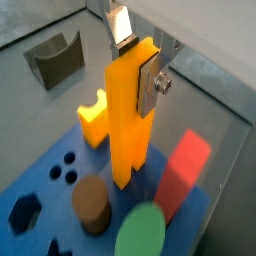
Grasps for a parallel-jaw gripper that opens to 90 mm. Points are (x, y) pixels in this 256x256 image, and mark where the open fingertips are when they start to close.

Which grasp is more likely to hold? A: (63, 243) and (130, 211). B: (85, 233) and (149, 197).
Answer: A

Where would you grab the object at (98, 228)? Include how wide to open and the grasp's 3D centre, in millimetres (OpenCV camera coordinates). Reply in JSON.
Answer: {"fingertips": [[70, 225], [115, 192]], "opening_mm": 62, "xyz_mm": [-39, 76, 198]}

